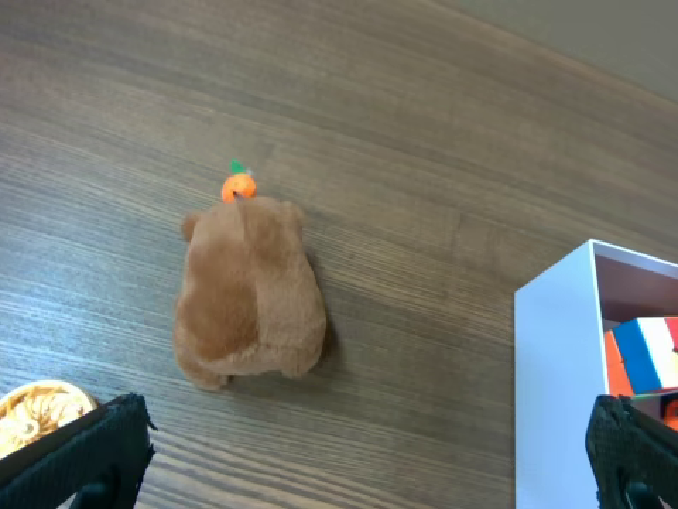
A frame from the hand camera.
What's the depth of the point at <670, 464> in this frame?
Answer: I'd say 6.6 centimetres.
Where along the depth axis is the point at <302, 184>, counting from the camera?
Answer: The point at <302, 184> sits about 36.1 centimetres away.
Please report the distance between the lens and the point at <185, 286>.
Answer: It's 23.2 centimetres away.
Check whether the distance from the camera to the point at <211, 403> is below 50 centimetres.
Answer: Yes.
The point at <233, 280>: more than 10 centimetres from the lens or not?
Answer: Yes.
